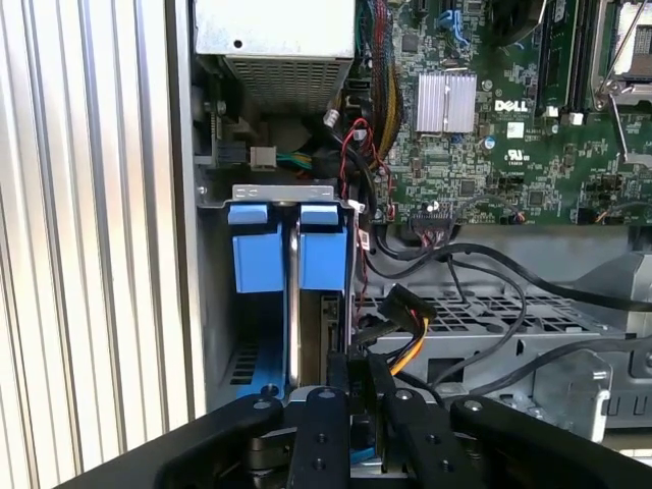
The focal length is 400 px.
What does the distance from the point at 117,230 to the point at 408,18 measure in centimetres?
28.2

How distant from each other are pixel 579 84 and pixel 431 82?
0.113 metres

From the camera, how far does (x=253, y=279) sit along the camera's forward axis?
0.182 m

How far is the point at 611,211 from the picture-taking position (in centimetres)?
32.9

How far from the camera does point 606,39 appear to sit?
30.6cm

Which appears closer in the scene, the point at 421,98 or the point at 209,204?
the point at 209,204

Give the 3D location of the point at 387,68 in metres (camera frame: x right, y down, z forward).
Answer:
(0.035, -0.105, 0.233)

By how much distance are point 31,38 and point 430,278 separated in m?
0.366

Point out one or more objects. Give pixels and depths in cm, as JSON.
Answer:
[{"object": "drive carriers", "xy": [281, 251], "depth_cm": 18.3}]

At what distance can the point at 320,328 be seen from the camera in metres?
0.195

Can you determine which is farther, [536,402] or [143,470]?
[536,402]

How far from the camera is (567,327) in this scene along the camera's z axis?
0.890ft

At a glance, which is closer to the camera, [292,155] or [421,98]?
[292,155]

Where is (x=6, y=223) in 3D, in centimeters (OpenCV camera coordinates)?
(-26.1, -2.1, 32.4)

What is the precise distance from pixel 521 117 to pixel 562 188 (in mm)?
69

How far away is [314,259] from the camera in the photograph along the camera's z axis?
183 millimetres

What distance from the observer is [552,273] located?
0.352 metres

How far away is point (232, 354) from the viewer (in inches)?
11.04
